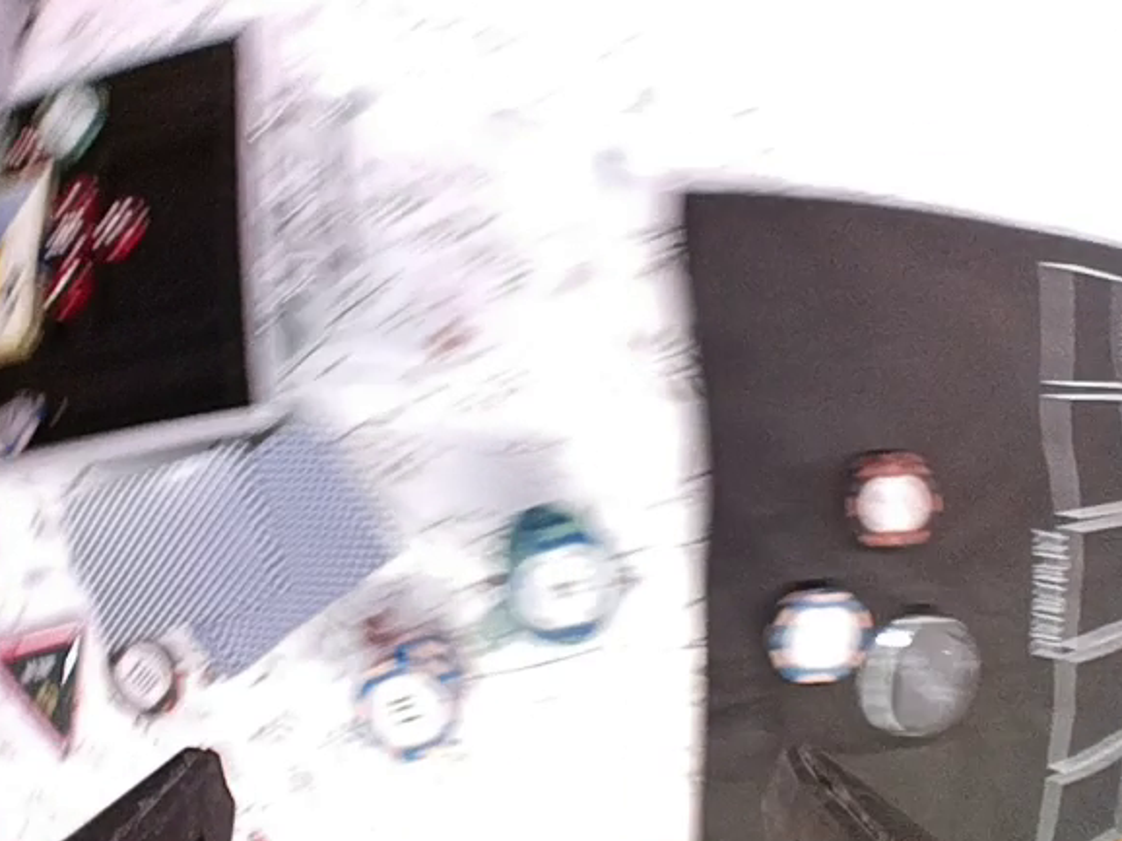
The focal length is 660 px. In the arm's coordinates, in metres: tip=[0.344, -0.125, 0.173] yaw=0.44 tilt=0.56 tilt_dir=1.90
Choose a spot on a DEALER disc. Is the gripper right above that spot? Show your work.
DEALER disc: at (919, 674)
Spot straight below the gripper: (474, 631)
Error right in the image ≈ 0.209 m
Error up in the image ≈ -0.034 m
Image right, in the arm's axes = (cos(yaw), sin(yaw)) = (cos(0.44), sin(0.44)) = (0.905, 0.426)
Image up, in the arm's axes = (-sin(yaw), cos(yaw)) = (-0.426, 0.905)
Move = error right × image right + error up × image up = 0.209 × (0.905, 0.426) + (-0.034) × (-0.426, 0.905) = (0.204, 0.058) m
New position = tip + move = (0.344, -0.125) + (0.204, 0.058) = (0.548, -0.067) m
Distance to move = √(0.204² + 0.058²) = 0.212 m
Lined up (within 0.02 m)? 0.212 ≥ 0.02, so no
